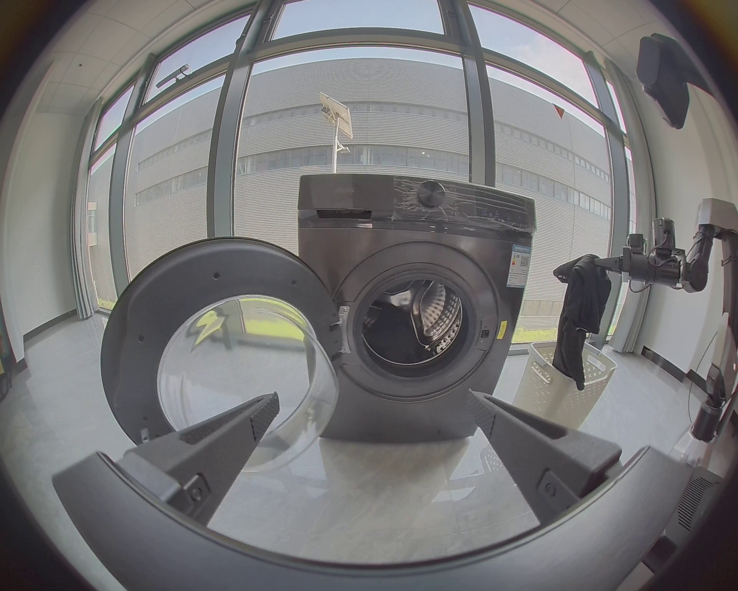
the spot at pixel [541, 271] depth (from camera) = 1.03 m.
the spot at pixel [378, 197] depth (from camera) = 0.40 m.
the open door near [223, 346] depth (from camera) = 0.24 m.
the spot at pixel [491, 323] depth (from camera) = 0.48 m.
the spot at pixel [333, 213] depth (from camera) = 0.41 m.
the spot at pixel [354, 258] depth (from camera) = 0.44 m.
